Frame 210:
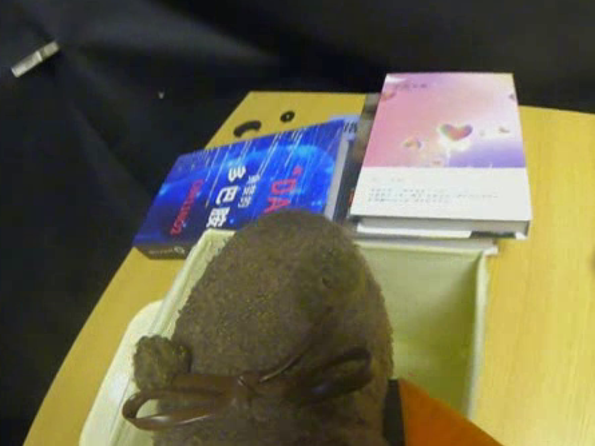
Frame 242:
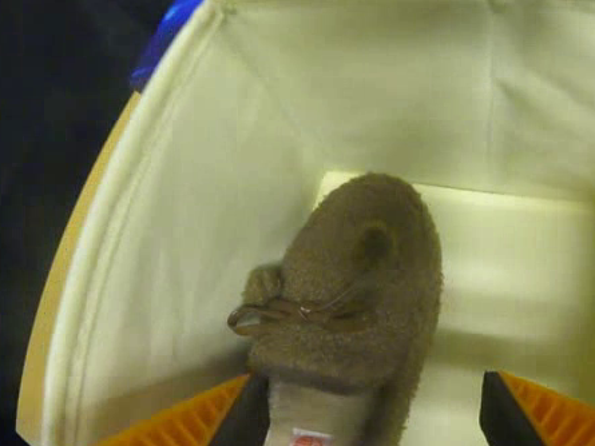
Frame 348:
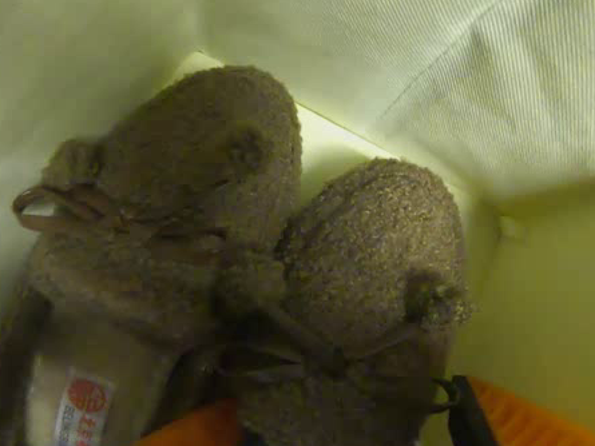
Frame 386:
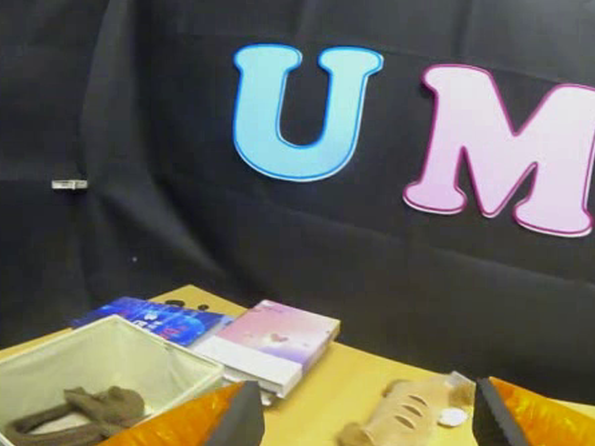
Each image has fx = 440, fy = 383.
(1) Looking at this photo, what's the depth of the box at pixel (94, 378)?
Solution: The depth is 53.4 cm.
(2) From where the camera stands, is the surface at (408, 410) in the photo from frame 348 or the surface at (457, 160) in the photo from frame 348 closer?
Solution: The surface at (408, 410) in the photo from frame 348, I think.
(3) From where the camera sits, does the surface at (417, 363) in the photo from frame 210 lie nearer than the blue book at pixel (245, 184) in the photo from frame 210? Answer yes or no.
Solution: yes
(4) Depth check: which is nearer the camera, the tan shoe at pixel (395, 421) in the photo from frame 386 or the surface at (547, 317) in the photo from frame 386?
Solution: The tan shoe at pixel (395, 421) in the photo from frame 386, I think.
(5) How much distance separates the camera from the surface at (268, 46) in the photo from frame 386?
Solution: Around 90.1 cm.
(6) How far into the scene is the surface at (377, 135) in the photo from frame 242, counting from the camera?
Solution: It's roughly 20.1 cm from the lens.
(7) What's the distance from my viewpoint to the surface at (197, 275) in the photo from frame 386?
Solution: It's roughly 116.2 cm from the lens.
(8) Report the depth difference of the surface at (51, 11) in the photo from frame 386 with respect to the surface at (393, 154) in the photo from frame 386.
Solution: I'd say 12.1 cm.
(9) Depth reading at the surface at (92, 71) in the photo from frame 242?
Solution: It's about 70.6 cm away.
